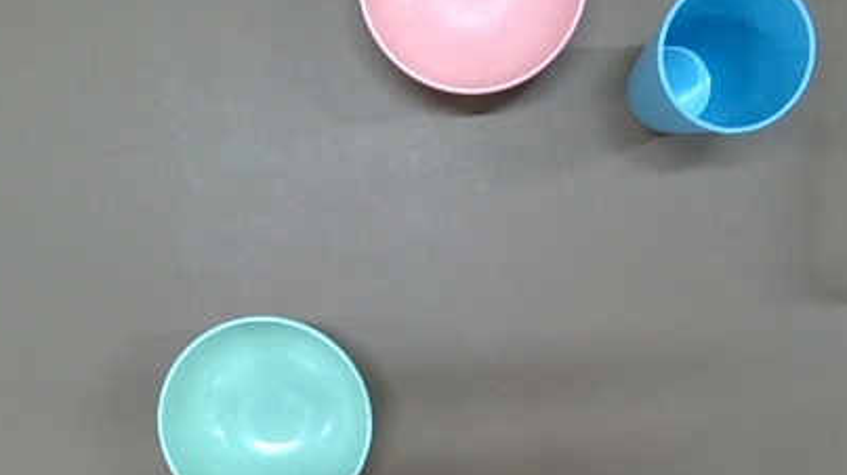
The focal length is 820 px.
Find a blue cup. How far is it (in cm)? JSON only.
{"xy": [730, 62], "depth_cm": 50.2}
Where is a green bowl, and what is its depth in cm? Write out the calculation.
Location: (261, 408)
Edges: (158, 422), (370, 422)
Span in the image = 370 - 158 = 212 px
Physical span ≈ 13.8 cm
Depth = focal length * physical span / span in the image = 820 * 13.8 / 212 = 53.4 cm
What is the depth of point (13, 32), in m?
0.537
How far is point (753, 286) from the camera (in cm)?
55.2
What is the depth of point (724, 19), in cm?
47.3
